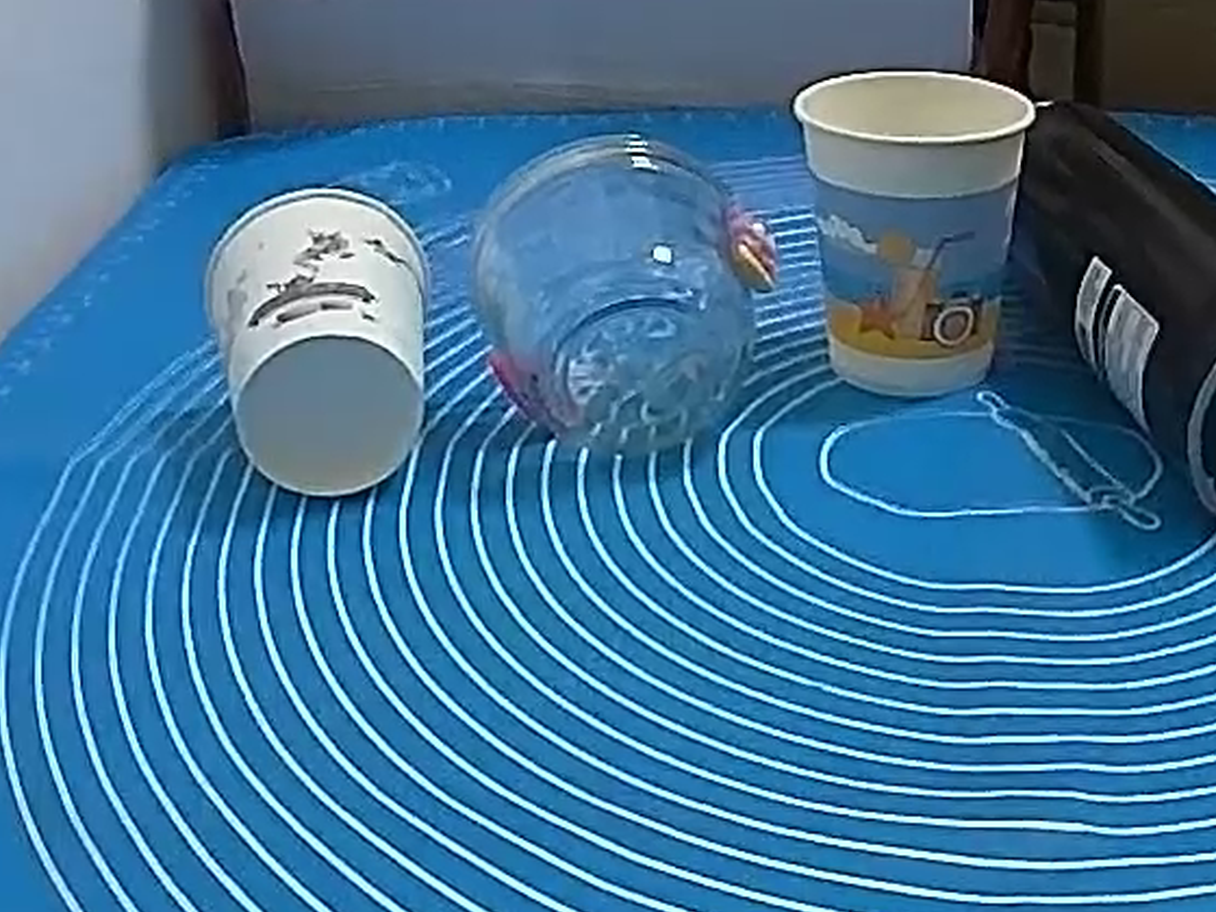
Operator: In terms of the image's left and right, which way does the black cylindrical bottle go to reach the printed paper cup at (x=908, y=229)?
Robot: Left
Operator: Which way must the white paper cup at (x=318, y=337) move to be centred horizontally in the photo, right or left?
Robot: Right
Operator: if the fingers only open to 100 mm, is the white paper cup at (x=318, y=337) narrow enough for them?
Robot: Yes
